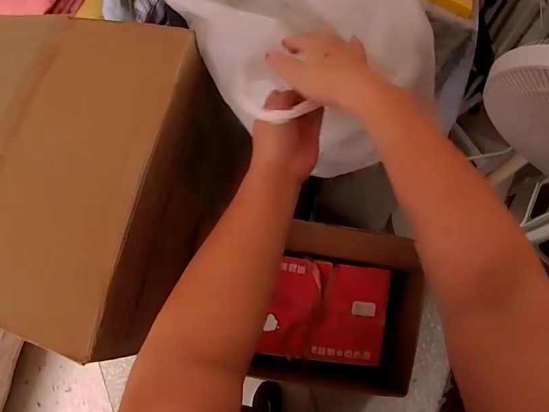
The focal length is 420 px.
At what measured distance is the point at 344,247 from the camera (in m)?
1.04

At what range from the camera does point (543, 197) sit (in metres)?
1.14

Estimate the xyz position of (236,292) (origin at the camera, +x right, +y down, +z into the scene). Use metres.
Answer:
(-0.028, 0.065, 0.304)

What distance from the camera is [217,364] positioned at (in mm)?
271

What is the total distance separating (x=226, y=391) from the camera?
26.9 centimetres

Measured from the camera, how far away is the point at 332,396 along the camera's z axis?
46.50 inches

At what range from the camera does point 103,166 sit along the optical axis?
1.558ft

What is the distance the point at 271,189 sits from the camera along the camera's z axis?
352mm

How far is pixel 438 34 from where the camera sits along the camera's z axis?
74.0cm

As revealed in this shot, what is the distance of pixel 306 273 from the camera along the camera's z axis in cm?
103.1
